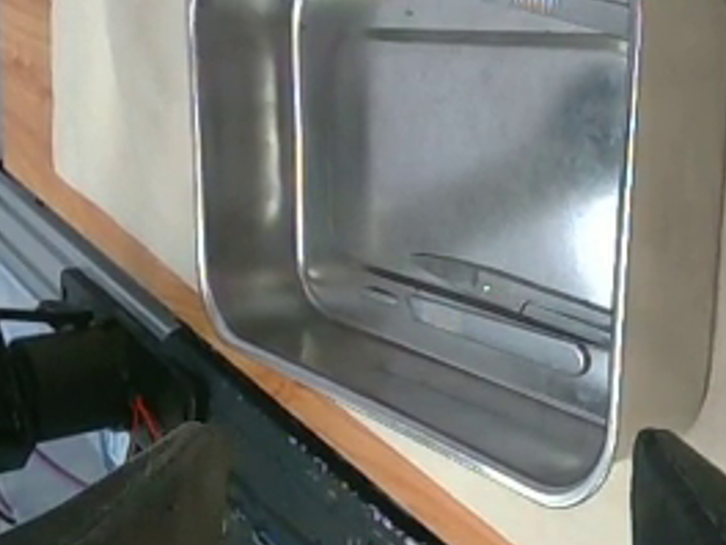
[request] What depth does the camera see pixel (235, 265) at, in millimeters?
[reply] 462 mm.
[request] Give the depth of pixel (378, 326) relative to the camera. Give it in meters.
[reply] Somewhere near 0.431 m.
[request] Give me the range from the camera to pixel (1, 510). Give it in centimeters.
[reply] About 98.1 cm from the camera.
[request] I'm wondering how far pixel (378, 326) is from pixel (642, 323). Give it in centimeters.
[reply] Best guess: 17.8 cm.
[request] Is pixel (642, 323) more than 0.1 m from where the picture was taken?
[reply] Yes
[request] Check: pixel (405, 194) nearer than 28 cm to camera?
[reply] No
